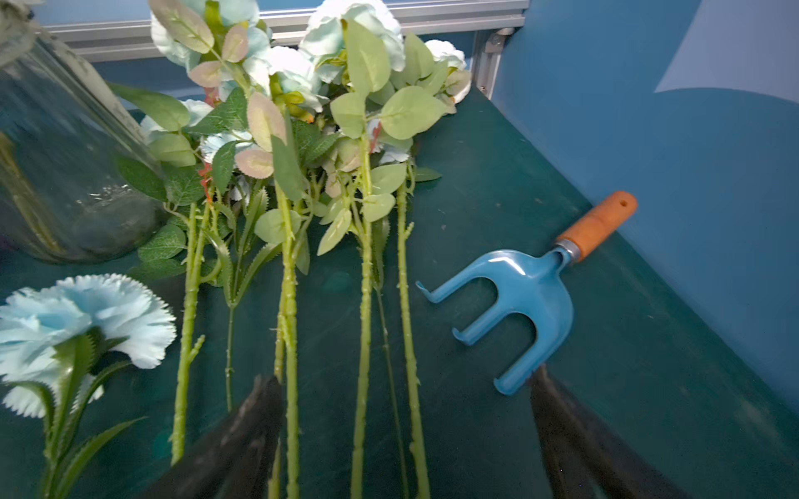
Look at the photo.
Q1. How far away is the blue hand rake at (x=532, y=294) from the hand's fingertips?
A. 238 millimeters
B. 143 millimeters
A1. B

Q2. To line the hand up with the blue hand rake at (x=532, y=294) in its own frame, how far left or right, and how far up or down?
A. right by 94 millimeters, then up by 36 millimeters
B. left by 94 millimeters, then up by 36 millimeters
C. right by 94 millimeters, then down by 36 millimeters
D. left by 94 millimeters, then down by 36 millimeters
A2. C

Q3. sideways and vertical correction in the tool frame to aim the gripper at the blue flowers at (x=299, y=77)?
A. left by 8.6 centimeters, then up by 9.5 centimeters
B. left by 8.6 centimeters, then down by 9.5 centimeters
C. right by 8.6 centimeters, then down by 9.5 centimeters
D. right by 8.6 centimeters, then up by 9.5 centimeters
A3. A

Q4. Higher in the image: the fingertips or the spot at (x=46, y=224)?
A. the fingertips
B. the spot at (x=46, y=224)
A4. B

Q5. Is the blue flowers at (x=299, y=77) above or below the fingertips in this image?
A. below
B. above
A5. B

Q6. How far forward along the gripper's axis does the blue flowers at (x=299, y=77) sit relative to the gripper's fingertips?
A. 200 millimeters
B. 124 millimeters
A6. A

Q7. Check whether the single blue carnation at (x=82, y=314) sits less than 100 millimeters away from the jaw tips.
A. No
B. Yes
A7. A

